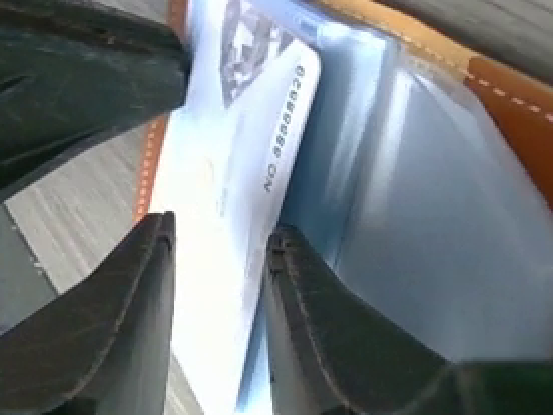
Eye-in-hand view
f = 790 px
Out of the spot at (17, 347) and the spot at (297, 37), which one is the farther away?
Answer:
The spot at (297, 37)
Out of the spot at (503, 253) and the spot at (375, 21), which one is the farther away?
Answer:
The spot at (375, 21)
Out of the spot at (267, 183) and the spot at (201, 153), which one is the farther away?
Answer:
The spot at (201, 153)
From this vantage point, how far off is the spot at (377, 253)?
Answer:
5.4 inches
